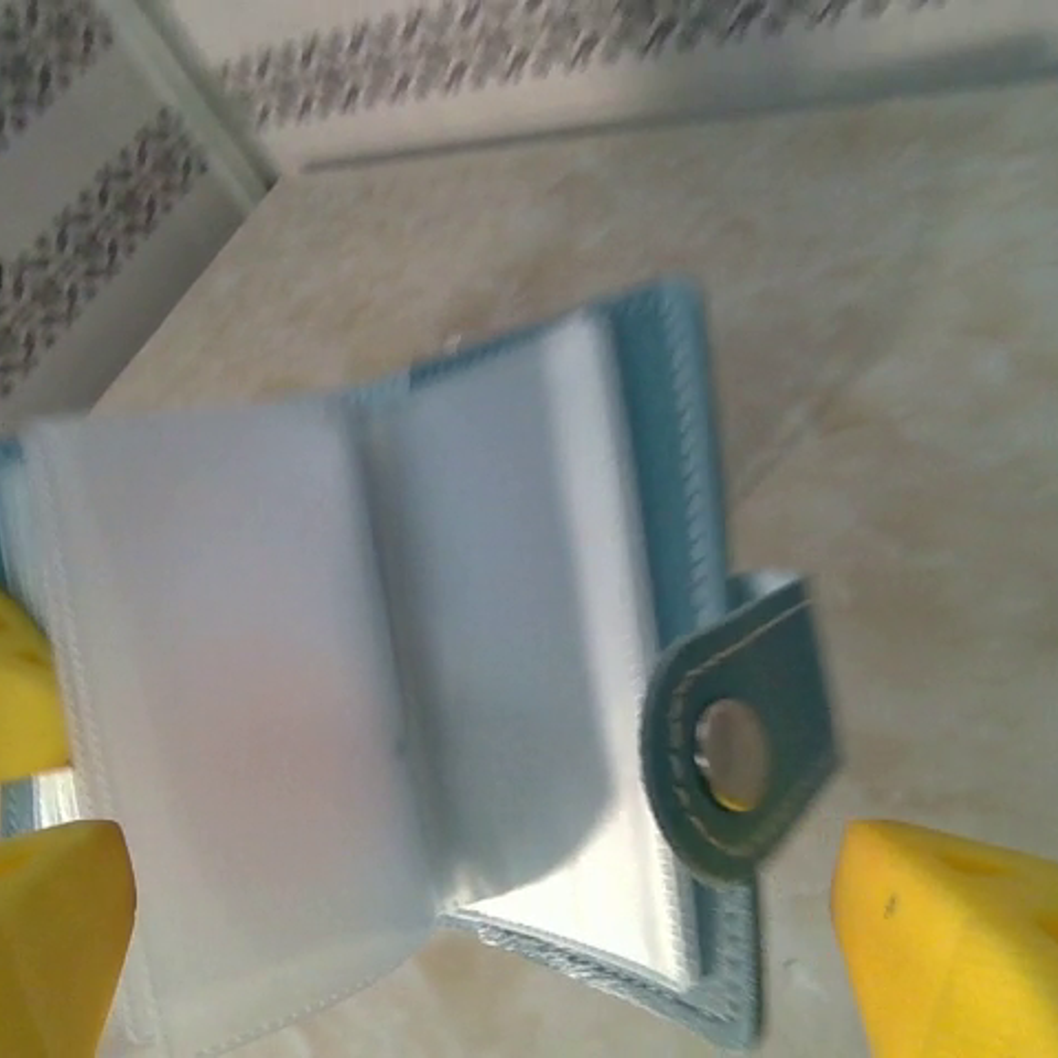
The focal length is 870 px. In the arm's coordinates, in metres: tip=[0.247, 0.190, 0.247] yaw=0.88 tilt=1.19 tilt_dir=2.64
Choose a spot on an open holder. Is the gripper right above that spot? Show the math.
Open holder: at (349, 664)
Where the gripper would land: (633, 976)
Offset right in the image ≈ -0.039 m
Offset up in the image ≈ 0.050 m
Image right, in the arm's axes = (cos(yaw), sin(yaw)) = (cos(0.88), sin(0.88)) = (0.637, 0.771)
Image up, in the arm's axes = (-sin(yaw), cos(yaw)) = (-0.771, 0.637)
Move = offset right · image right + offset up · image up = -0.039 · (0.637, 0.771) + 0.050 · (-0.771, 0.637) = (-0.063, 0.002) m
New position = tip + move = (0.247, 0.190) + (-0.063, 0.002) = (0.184, 0.192) m
Distance to move = √((-0.063)² + 0.002²) = 0.063 m
Lined up (within 0.02 m)? 0.063 ≥ 0.02, so no
